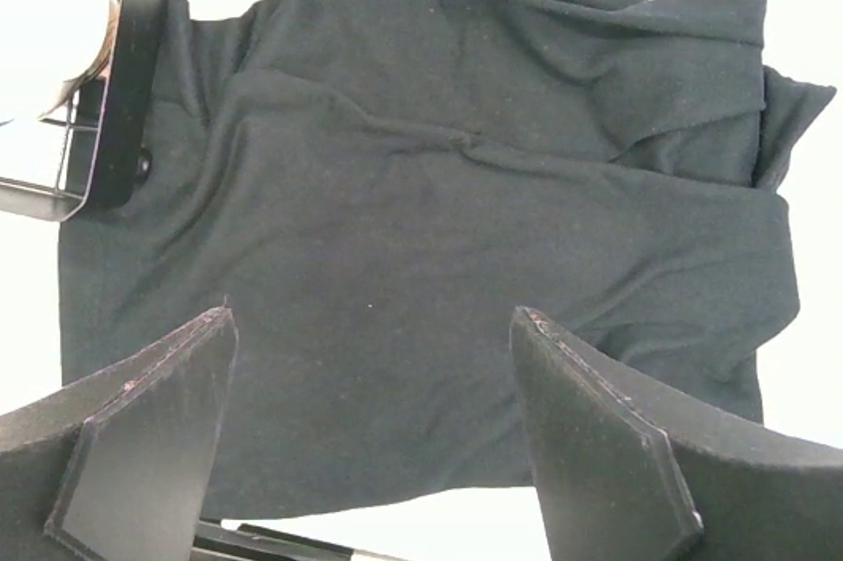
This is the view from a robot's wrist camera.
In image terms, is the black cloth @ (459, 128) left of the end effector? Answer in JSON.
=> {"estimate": false}
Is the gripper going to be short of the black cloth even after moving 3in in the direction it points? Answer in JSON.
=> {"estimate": true}
